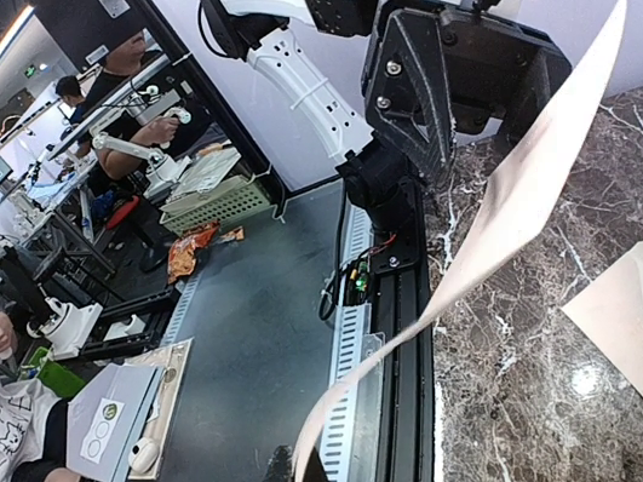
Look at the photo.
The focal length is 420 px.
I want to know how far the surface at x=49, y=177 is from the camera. 315.4 cm
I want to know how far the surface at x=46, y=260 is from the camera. 228.1 cm
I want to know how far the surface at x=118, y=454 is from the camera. 52.7 cm
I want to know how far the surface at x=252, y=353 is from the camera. 58.0 cm
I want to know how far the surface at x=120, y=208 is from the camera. 272.3 cm
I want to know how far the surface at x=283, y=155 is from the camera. 82.1 cm
